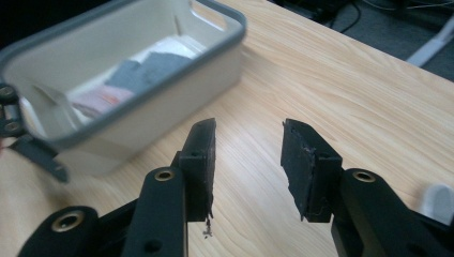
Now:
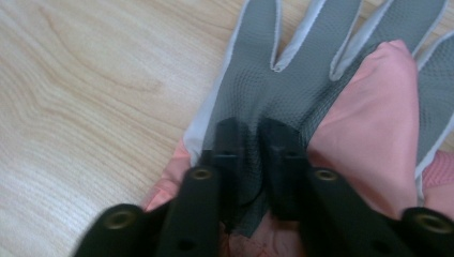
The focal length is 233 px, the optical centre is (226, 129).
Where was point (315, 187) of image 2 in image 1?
on the gripper
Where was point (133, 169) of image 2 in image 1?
out of view
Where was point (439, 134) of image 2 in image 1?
out of view
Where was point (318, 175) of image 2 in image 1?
on the gripper
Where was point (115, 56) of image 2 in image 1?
hidden
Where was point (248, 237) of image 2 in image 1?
out of view
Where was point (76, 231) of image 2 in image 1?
out of view
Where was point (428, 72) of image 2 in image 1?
out of view
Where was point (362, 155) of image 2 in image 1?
out of view
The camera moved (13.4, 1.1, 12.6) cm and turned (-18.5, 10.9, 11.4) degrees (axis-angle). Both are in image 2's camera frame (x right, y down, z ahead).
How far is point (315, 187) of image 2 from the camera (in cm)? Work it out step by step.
Match in image 1: it moves with the camera, so can't triangulate
Depth ~ 6.6 cm
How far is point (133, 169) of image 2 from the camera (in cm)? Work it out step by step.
Match in image 1: out of view, so can't triangulate
Depth ~ 12.0 cm
